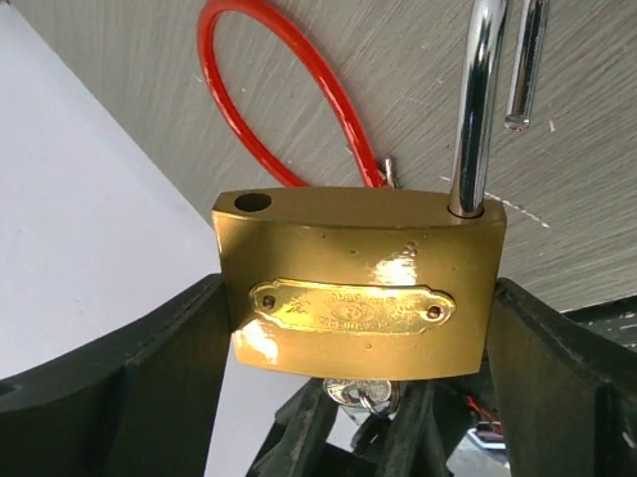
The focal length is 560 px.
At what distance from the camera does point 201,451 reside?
124 millimetres

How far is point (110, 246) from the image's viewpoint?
78.2 centimetres

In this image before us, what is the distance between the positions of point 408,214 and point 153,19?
18.23 inches

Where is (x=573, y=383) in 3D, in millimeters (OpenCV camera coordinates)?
(40, 23, 84)

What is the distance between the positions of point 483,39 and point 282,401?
0.746 metres

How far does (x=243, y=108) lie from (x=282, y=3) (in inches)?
5.31

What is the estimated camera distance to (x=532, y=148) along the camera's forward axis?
30.6 cm

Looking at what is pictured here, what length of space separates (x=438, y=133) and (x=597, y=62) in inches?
4.57

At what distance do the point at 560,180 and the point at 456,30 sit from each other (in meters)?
0.103

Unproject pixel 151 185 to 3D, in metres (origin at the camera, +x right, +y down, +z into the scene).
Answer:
(-0.239, -0.077, 0.828)

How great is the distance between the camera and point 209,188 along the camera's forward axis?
2.177 feet

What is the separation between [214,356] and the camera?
0.437ft

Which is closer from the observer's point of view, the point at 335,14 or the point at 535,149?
the point at 535,149

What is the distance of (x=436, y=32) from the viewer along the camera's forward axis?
0.304 metres

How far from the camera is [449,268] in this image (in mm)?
126

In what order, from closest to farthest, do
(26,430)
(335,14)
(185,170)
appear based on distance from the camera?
(26,430)
(335,14)
(185,170)

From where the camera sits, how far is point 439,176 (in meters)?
0.376

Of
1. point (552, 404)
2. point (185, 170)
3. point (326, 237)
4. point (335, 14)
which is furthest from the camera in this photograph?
point (185, 170)

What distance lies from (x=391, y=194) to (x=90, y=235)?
2.366 feet

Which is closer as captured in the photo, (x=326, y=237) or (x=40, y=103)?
(x=326, y=237)

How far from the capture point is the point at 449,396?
522 mm

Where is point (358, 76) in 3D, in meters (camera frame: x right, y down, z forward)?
(0.027, -0.109, 0.370)

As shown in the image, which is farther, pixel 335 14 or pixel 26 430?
pixel 335 14
